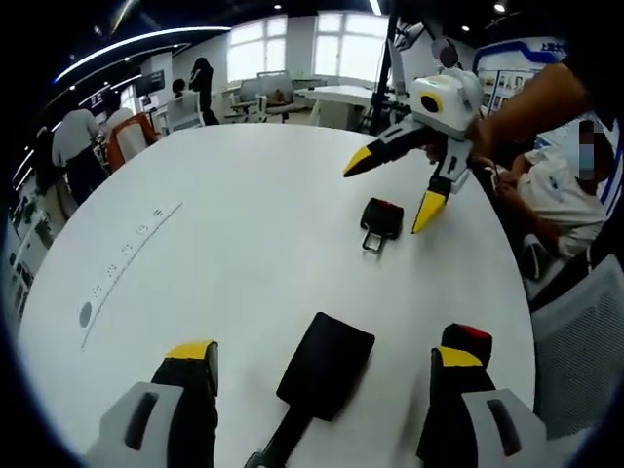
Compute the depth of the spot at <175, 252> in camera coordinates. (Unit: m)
Close to 0.206 m.

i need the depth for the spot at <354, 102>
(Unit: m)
1.581 m or so.

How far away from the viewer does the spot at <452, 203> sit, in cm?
Roughly 32.5 cm from the viewpoint.

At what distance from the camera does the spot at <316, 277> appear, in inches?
Roughly 7.9 in from the viewpoint.

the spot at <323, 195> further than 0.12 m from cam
Yes.

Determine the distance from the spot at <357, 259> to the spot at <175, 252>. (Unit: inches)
roughly 8.4 in

